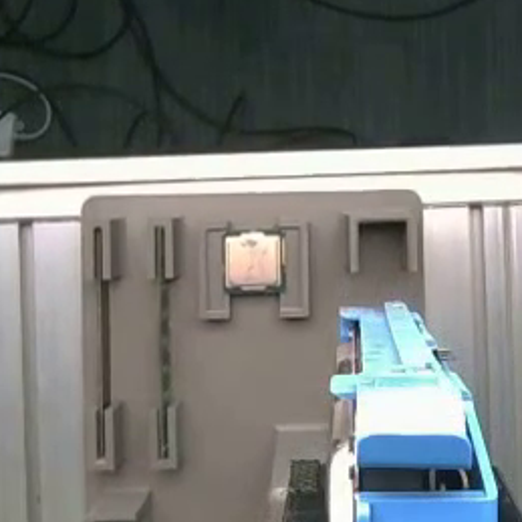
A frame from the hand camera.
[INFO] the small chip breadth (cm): 3.4
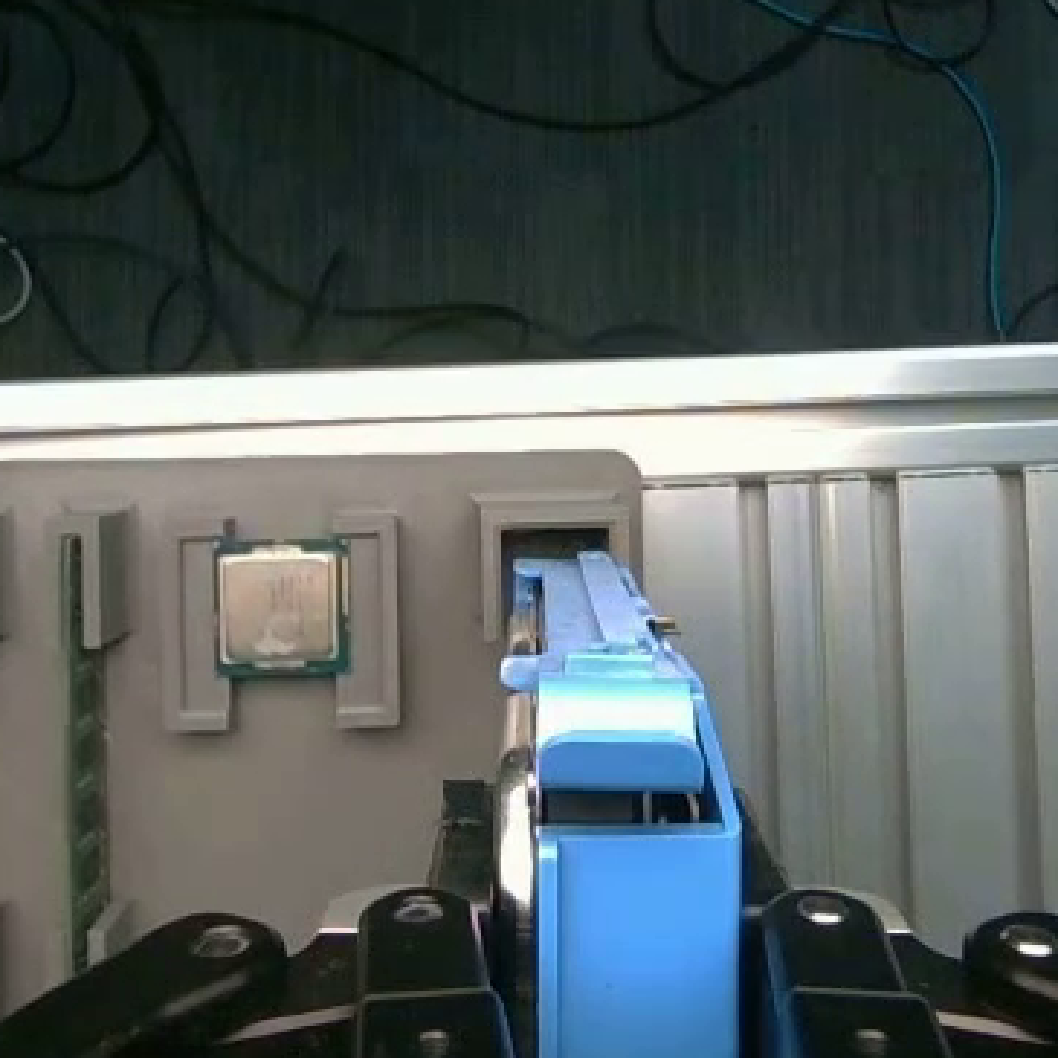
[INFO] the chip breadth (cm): 3.5
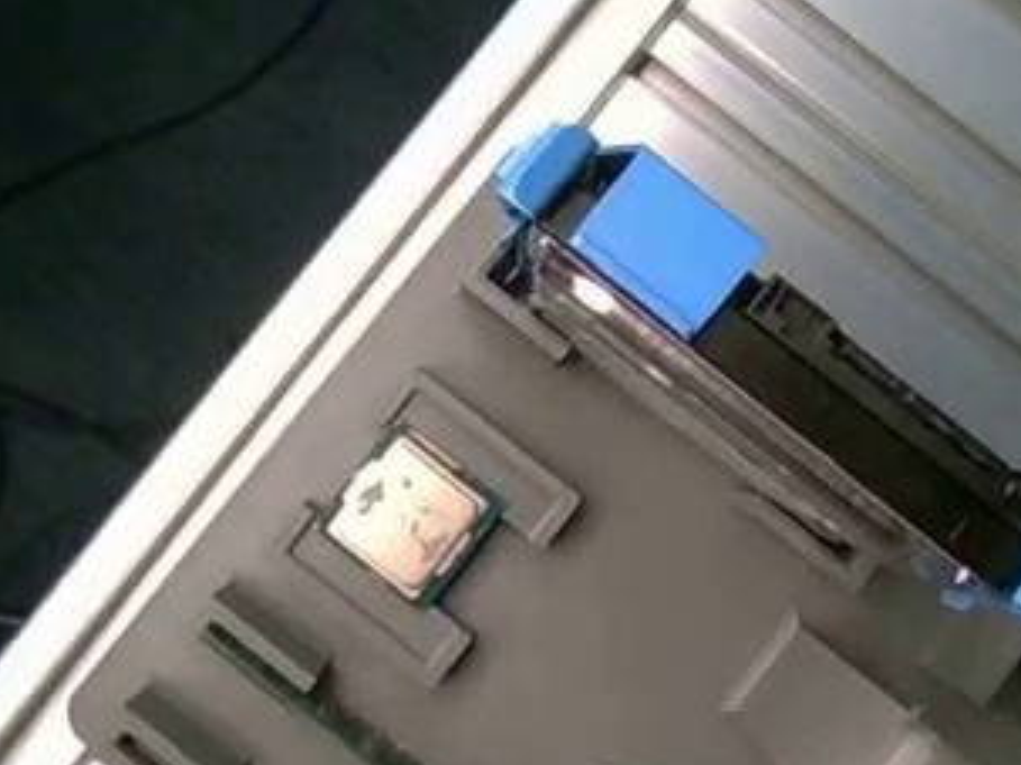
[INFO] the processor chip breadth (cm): 3.6
